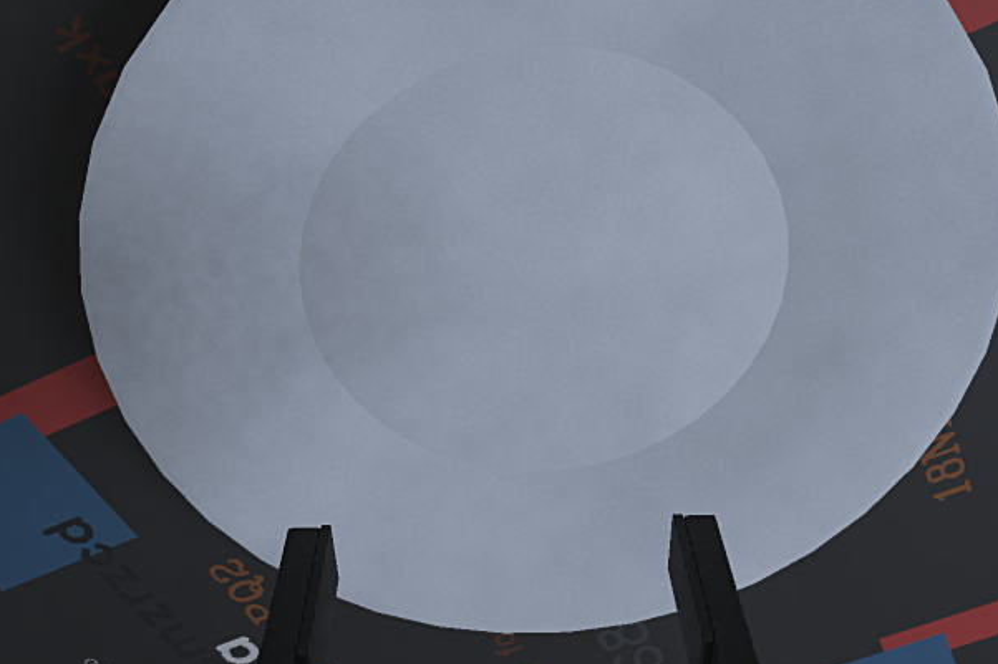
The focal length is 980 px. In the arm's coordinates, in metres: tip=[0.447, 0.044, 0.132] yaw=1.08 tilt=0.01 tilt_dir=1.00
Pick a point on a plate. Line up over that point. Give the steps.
Plate: at (546, 237)
Spot straight below the gripper: (490, 296)
Offset right in the picture ≈ 0.013 m
Offset up in the picture ≈ 0.015 m
Picture right, in the arm's axes = (cos(yaw), sin(yaw)) = (cos(1.08), sin(1.08)) = (0.471, 0.882)
Picture up, in the arm's axes = (-sin(yaw), cos(yaw)) = (-0.882, 0.471)
Move = offset right × picture right + offset up × picture up = 0.013 × (0.471, 0.882) + 0.015 × (-0.882, 0.471) = (-0.007, 0.019) m
New position = tip + move = (0.447, 0.044) + (-0.007, 0.019) = (0.440, 0.063) m
Distance to move = √((-0.007)² + 0.019²) = 0.02025 m
Lined up before moving (within 0.02 m)? 0.02025 ≥ 0.02, so no
